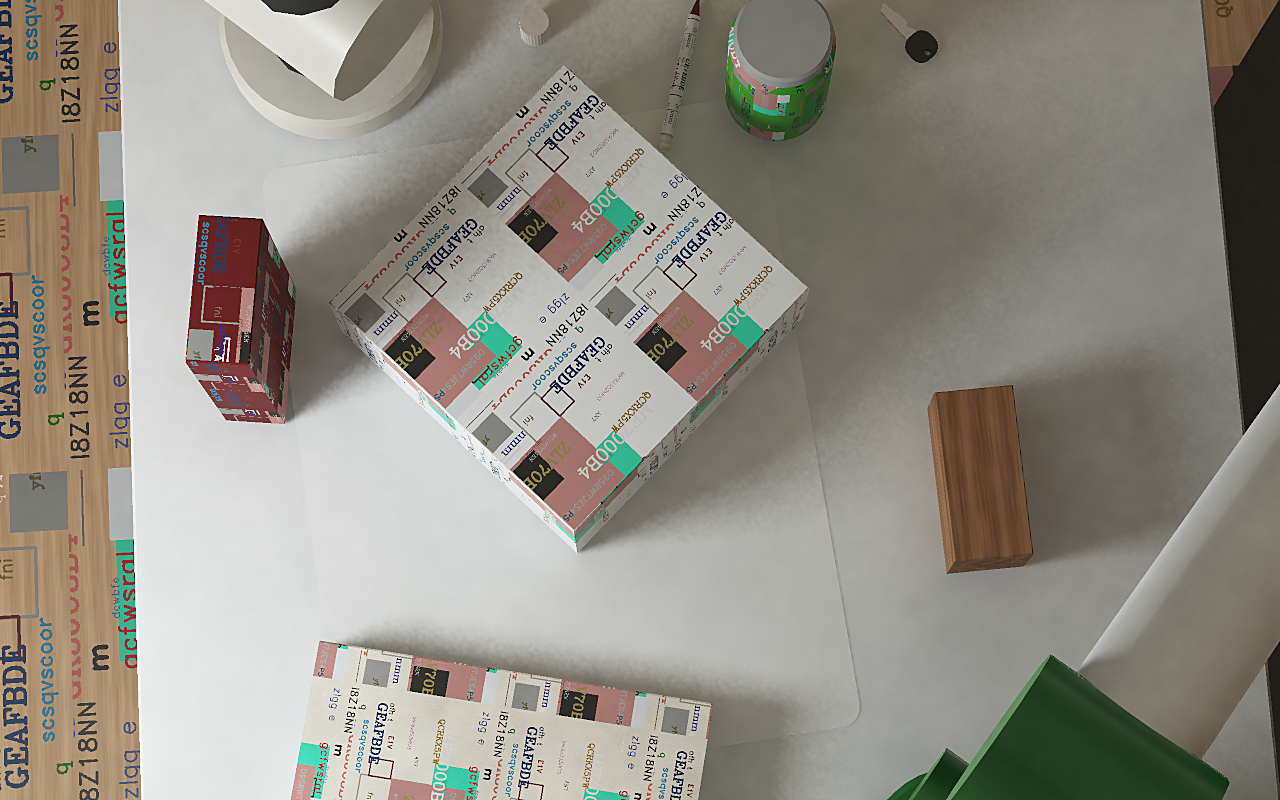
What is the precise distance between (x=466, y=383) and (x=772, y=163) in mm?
261

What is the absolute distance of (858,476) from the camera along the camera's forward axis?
6.541ft

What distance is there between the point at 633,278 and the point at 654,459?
0.111 meters

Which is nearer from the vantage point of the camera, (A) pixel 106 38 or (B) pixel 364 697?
(B) pixel 364 697

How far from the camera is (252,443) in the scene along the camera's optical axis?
199.9cm

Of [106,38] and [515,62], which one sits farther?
[106,38]

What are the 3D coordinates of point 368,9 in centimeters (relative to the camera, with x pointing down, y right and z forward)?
(-22.8, -15.9, 186.8)

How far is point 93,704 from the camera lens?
271.5 cm

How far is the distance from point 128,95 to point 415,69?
0.621 feet

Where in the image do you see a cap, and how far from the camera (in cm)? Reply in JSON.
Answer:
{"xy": [534, 27], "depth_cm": 202.7}

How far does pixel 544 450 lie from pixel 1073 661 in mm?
355

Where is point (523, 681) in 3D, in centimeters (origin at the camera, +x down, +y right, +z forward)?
(17.0, -7.0, 193.4)

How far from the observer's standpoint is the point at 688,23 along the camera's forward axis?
204.3 cm

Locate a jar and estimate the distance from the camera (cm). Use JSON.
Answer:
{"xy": [779, 67], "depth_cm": 191.2}

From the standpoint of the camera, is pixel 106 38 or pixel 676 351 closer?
pixel 676 351

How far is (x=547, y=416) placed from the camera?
191.6cm

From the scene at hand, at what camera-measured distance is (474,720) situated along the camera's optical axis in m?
1.930

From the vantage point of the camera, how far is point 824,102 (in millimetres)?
2012

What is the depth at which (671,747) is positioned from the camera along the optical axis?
1926mm
